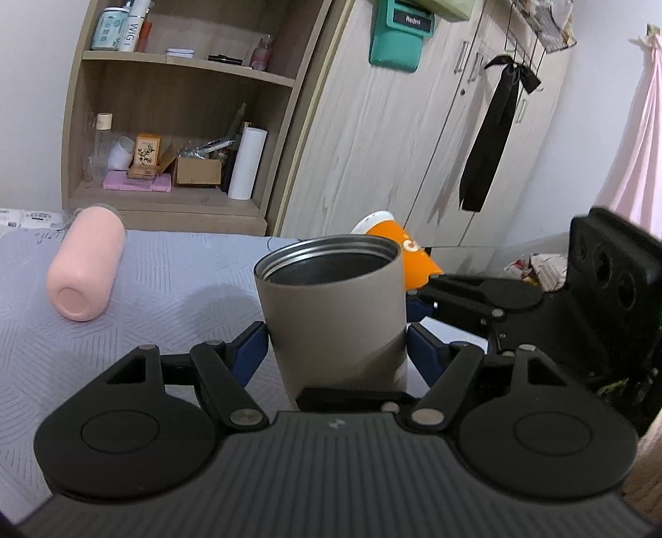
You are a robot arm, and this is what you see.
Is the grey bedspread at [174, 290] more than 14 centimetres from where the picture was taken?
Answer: Yep.
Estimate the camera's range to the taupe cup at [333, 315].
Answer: Approximately 11.3 centimetres.
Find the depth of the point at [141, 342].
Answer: Approximately 19.9 centimetres.
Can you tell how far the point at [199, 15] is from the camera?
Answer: Approximately 57.4 centimetres.
